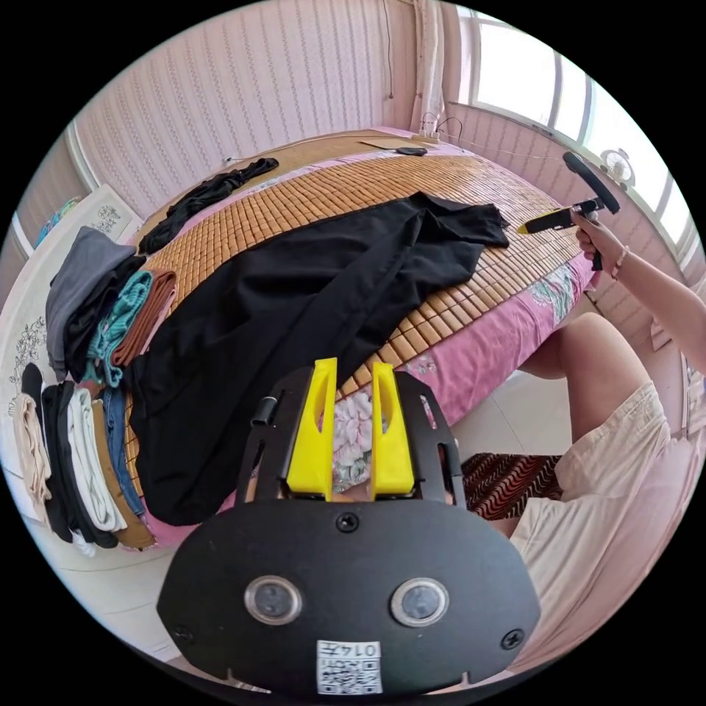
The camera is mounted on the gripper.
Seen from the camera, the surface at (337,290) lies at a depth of 33.3 centimetres.
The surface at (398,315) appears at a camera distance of 33.7 centimetres.
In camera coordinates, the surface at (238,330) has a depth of 30.8 centimetres.
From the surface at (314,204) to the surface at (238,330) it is 50.9 centimetres.
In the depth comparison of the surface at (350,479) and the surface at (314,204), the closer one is the surface at (350,479).
